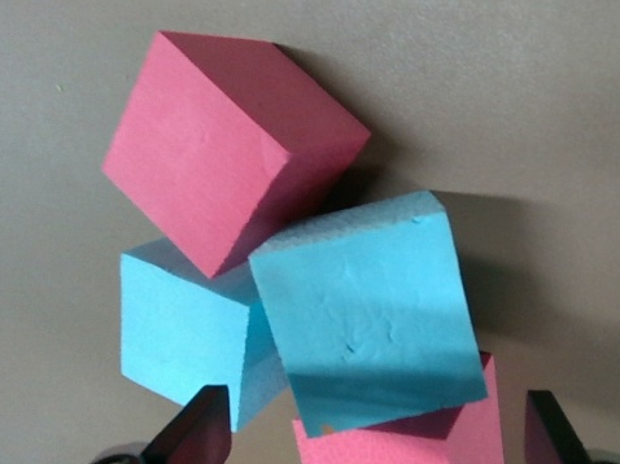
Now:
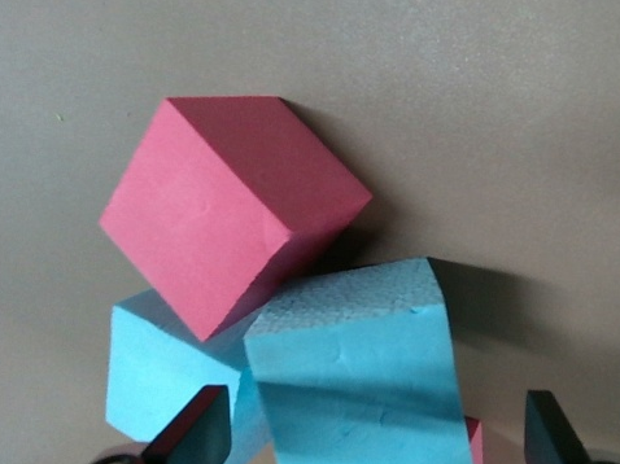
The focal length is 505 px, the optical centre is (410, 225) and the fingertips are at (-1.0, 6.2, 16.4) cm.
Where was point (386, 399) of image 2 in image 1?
[393, 312]
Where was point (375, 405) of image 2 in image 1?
[382, 318]
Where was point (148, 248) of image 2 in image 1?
[151, 188]
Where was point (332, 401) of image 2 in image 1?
[339, 316]
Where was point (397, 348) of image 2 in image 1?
[401, 259]
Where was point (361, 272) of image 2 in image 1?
[363, 207]
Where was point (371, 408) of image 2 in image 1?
[379, 323]
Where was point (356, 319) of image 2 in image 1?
[358, 232]
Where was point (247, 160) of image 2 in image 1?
[242, 89]
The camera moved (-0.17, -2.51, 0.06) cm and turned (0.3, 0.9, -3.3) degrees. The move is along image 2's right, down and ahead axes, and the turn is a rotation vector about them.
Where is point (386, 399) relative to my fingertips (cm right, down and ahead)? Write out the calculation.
Match in image 1: (393, 312)
Lens distortion: small
Corrected for the turn = (393, 312) rotated by (-0.3, -0.9, 3.3) degrees = (380, 313)
Parallax in y = 313 - 399 = -86 px
Pixels from centre = 313 - 225 = 88 px
Depth = (focal length × move down - pixels from centre × move ahead) / parallax = (505 × (-2.51) - 88 × 0.06) / (-86) = (-1267.55 - 5.28) / (-86) = -1272.83 / (-86) = 14.8 cm
Right of the camera = (x - centre x) × depth / focal length = (386 - 410) × 14.8 / 505 = -0.7 cm
Down from the camera = (y - centre y) × depth / focal length = (399 - 225) × 14.8 / 505 = 5.1 cm
From the fingertips = (right, down, depth) - fingertips = (-0.7, 5.1, 14.8) - (-1.0, 6.2, 16.4) = (0.3, -1.1, -1.6) cm
Between the fingers? maybe
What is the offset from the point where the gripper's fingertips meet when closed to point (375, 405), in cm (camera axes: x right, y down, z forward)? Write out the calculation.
Match in image 1: (382, 318)
Lens distortion: small
Corrected for the turn = (382, 318) rotated by (-0.3, -0.9, 3.3) degrees = (369, 319)
Parallax in y = 319 - 405 = -86 px
Pixels from centre = 319 - 225 = 94 px
Depth = (focal length × move down - pixels from centre × move ahead) / parallax = (505 × (-2.51) - 94 × 0.06) / (-86) = (-1267.55 - 5.64) / (-86) = -1273.19 / (-86) = 14.8 cm
Right of the camera = (x - centre x) × depth / focal length = (375 - 410) × 14.8 / 505 = -1.0 cm
Down from the camera = (y - centre y) × depth / focal length = (405 - 225) × 14.8 / 505 = 5.3 cm
From the fingertips = (right, down, depth) - fingertips = (-1.0, 5.3, 14.8) - (-1.0, 6.2, 16.4) = (0.0, -0.9, -1.6) cm
Between the fingers? maybe
